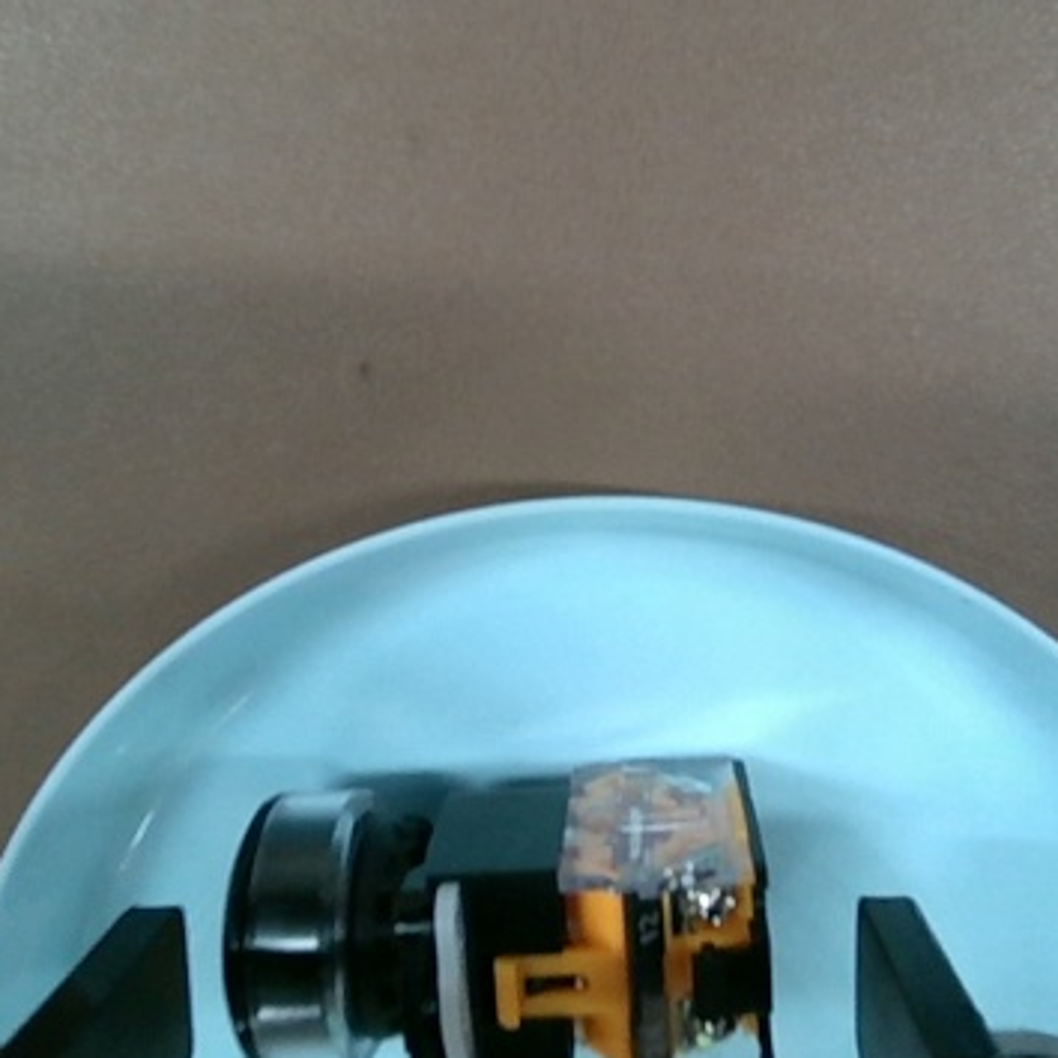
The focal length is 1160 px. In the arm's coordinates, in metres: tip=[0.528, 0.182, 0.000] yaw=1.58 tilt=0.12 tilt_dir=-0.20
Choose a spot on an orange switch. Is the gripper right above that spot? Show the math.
Orange switch: pixel (593, 963)
Where the gripper would land: (528, 926)
Error right in the picture: about 0.010 m
Error up in the picture: about 0.012 m (measured parallel to the ground, though from here the point appears below the landing spot)
Picture right, in the arm's axes = (cos(yaw), sin(yaw)) = (cos(1.58), sin(1.58)) = (-0.009, 1.000)
Picture up, in the arm's axes = (-sin(yaw), cos(yaw)) = (-1.000, -0.009)
Move = error right * picture right + error up * picture up = 0.010 * (-0.009, 1.000) + 0.012 * (-1.000, -0.009) = (-0.012, 0.010) m
Goal = tip + move = (0.528, 0.182) + (-0.012, 0.010) = (0.516, 0.192) m
Distance to move = sqrt((-0.012)^2 + 0.010^2) = 0.016 m
Lined up (within 0.02 m)? 0.016 < 0.02, so yes
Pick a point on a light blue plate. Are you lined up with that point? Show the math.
Light blue plate: pixel (954, 715)
Where the gripper would land: (528, 926)
Error right in the picture: about 0.060 m
Error up in the picture: about 0.027 m
Picture right, in the arm's axes = (cos(yaw), sin(yaw)) = (cos(1.58), sin(1.58)) = (-0.009, 1.000)
Picture up, in the arm's axes = (-sin(yaw), cos(yaw)) = (-1.000, -0.009)
Move = error right * picture right + error up * picture up = 0.060 * (-0.009, 1.000) + 0.027 * (-1.000, -0.009) = (-0.028, 0.060) m
Goal = tip + move = (0.528, 0.182) + (-0.028, 0.060) = (0.500, 0.242) m
Distance to move = sqrt((-0.028)^2 + 0.060^2) = 0.066 m
Lined up (within 0.02 m)? 0.066 >= 0.02, so no
